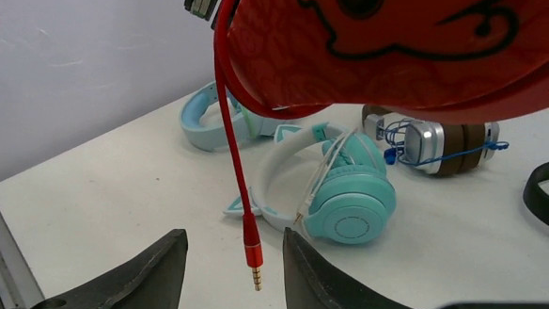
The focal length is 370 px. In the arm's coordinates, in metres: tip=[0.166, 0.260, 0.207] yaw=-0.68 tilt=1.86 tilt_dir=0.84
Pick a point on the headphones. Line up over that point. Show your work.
Headphones: at (399, 33)
Going straight down, the gripper lands: below the picture
Gap right in the picture ≈ 0.049 m
Gap up in the picture ≈ -0.037 m, after correcting for the viewing angle (in raw pixels, the point is above the landing spot)
Picture right, in the arm's axes = (cos(yaw), sin(yaw)) = (cos(-0.68), sin(-0.68)) = (0.778, -0.629)
Picture up, in the arm's axes = (-sin(yaw), cos(yaw)) = (0.629, 0.778)
Move = gap right × picture right + gap up × picture up = 0.049 × (0.778, -0.629) + (-0.037) × (0.629, 0.778) = (0.015, -0.060) m
New position = tip + move = (0.166, 0.260) + (0.015, -0.060) = (0.181, 0.200) m
Distance to move = √(0.015² + (-0.060)²) = 0.062 m
Lined up to begin with (within 0.02 m)? 0.062 ≥ 0.02, so no
